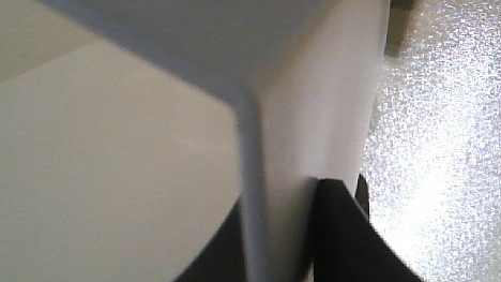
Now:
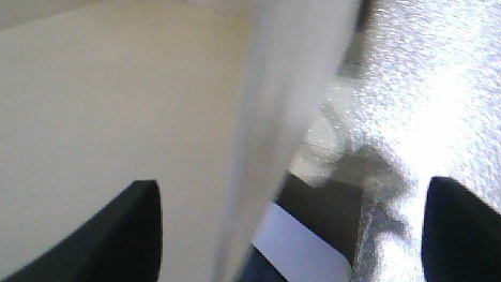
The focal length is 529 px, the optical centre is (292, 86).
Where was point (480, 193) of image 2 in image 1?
[492, 174]
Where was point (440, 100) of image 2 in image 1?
[465, 84]
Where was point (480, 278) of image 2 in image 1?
on the gripper
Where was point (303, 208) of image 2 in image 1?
hidden
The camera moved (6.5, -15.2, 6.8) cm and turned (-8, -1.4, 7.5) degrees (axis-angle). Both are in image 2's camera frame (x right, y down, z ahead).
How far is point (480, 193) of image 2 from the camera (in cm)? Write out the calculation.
Same point in image 1: (492, 174)
Lens distortion: small
With the camera's turn undone = (492, 174) rotated by (8, 1.4, -7.5) degrees = (510, 72)
Disparity in y = 72 - 193 = -121 px
Pixels from centre = 72 - 86 = -14 px
Depth = (focal length * move down - pixels from centre * move ahead) / disparity = (529 * (-15.2) - (-14) * 6.8) / (-121) = (-8040.8 - (-95.2)) / (-121) = -7945.6 / (-121) = 65.7 cm
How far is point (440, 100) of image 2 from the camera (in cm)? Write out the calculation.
Same point in image 1: (465, 84)
Lens distortion: small
With the camera's turn undone = (465, 84) rotated by (8, 1.4, -7.5) degrees = (475, -15)
Disparity in y = -15 - 100 = -115 px
Pixels from centre = -15 - 86 = -101 px
Depth = (focal length * move down - pixels from centre * move ahead) / disparity = (529 * (-15.2) - (-101) * 6.8) / (-115) = (-8040.8 - (-686.8)) / (-115) = -7354 / (-115) = 63.9 cm
